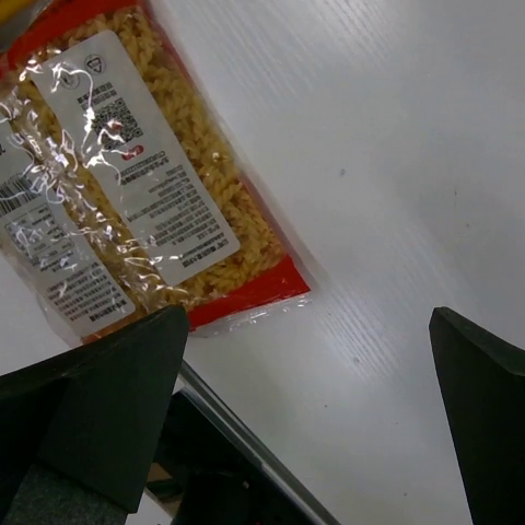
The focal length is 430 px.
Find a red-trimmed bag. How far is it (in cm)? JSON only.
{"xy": [103, 175], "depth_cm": 23.8}
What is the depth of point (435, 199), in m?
0.269
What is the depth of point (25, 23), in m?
0.259
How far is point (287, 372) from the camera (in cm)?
33.5
